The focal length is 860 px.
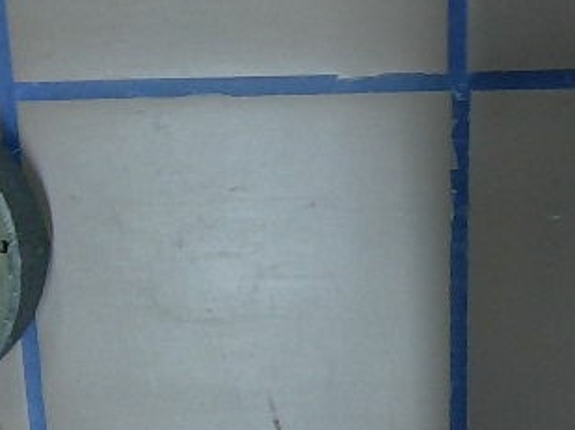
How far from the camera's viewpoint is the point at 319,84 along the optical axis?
0.45 metres

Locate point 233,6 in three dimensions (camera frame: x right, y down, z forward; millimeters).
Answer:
(-28, -107, 442)

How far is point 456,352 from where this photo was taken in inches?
18.75

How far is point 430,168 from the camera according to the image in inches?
17.77

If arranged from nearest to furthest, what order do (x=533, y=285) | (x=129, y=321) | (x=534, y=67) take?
(x=534, y=67)
(x=533, y=285)
(x=129, y=321)

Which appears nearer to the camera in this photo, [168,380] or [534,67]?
[534,67]

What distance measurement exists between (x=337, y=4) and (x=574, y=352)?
0.752 feet

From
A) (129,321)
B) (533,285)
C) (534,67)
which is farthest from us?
(129,321)

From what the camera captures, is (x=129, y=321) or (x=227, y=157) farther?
(x=129, y=321)

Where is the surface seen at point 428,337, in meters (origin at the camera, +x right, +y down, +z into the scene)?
(0.078, 0.068, 0.476)

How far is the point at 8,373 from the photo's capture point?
51.0 cm

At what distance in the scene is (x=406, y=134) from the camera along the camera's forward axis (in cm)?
44.8

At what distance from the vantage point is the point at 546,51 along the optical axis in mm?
429

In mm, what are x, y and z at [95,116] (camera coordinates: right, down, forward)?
(-101, -53, 465)

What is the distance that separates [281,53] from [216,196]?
8.5 centimetres

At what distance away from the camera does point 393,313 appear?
47.5 centimetres

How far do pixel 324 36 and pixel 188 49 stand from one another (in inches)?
2.80

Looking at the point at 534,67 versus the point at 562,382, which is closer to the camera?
the point at 534,67

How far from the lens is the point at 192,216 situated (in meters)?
0.47

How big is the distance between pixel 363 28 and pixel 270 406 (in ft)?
0.72

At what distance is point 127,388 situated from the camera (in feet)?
1.66

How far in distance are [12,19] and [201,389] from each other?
226mm

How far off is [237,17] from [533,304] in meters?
0.22
